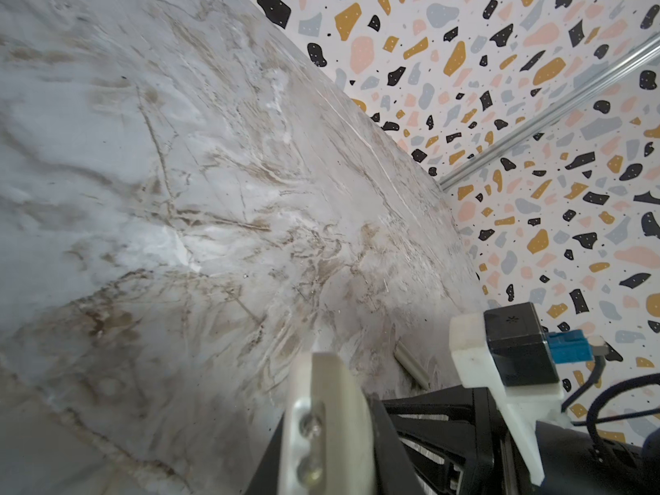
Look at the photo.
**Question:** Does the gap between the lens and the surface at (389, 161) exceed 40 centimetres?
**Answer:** Yes

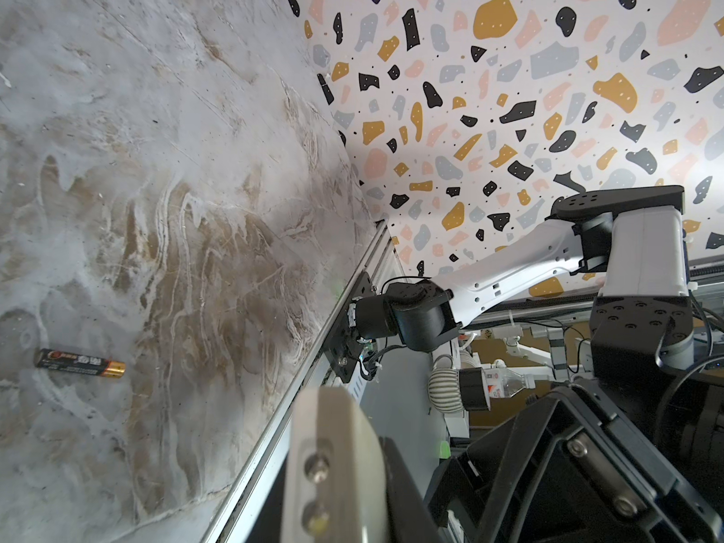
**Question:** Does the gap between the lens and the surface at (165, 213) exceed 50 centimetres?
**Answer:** No

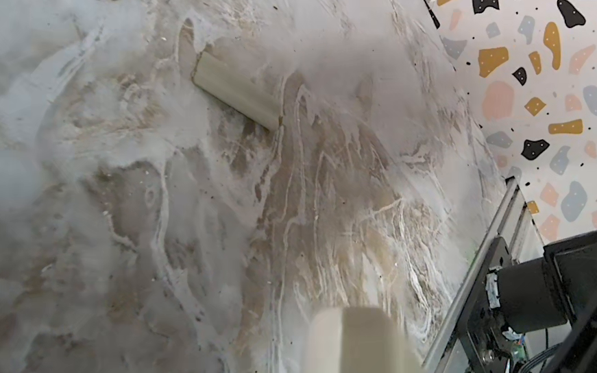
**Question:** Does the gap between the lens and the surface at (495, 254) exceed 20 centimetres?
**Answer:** Yes

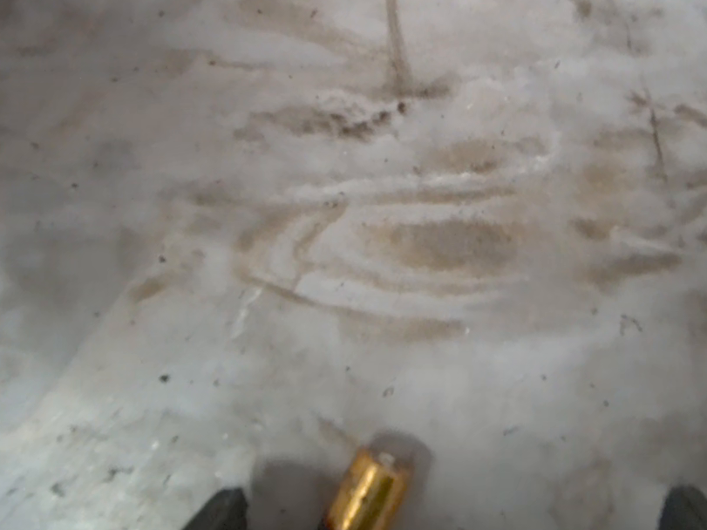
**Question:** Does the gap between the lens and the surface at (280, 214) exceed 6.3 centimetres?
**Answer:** Yes

